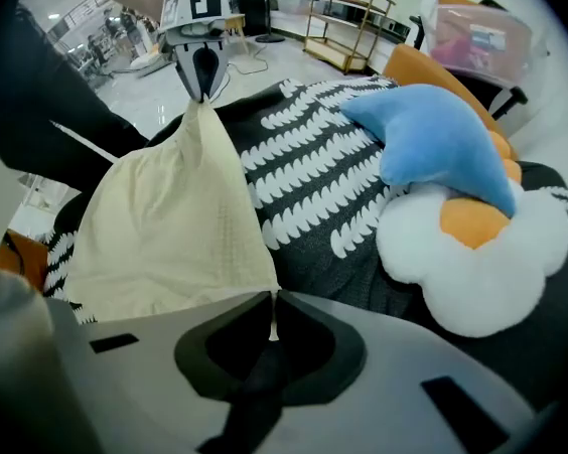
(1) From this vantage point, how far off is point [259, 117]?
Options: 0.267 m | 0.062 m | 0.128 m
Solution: 0.267 m
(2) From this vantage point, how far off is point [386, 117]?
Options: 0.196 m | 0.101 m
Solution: 0.196 m
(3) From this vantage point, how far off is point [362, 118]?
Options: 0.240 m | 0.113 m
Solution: 0.240 m
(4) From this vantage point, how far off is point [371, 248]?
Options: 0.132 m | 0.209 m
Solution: 0.209 m
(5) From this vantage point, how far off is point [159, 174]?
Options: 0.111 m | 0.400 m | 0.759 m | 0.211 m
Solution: 0.211 m
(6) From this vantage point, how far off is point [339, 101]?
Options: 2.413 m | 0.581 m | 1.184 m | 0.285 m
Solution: 0.285 m
